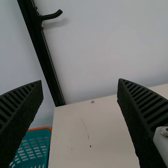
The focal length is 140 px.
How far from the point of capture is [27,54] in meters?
0.52

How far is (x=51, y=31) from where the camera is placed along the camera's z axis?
487mm

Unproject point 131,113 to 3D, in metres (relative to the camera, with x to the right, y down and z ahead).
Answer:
(0.035, 0.021, 0.098)

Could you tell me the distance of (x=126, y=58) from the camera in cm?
56.8

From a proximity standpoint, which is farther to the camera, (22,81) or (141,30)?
(22,81)

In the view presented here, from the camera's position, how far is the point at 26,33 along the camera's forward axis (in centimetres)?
48.2

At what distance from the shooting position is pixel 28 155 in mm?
622

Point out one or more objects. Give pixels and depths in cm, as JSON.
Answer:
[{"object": "teal basket", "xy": [32, 148], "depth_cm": 61.1}]

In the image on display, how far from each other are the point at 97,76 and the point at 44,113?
1.041ft

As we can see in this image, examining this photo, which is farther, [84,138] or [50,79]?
[50,79]

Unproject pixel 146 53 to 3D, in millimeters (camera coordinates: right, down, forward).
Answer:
(263, -129, 565)

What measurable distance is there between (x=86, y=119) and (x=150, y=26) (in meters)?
0.43

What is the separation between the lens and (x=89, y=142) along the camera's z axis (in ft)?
1.42

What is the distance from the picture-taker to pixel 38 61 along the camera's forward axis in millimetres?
538

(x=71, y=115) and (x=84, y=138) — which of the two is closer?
(x=84, y=138)

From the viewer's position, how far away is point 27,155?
24.44 inches

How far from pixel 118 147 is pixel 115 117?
11.3 centimetres

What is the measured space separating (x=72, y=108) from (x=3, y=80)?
305mm
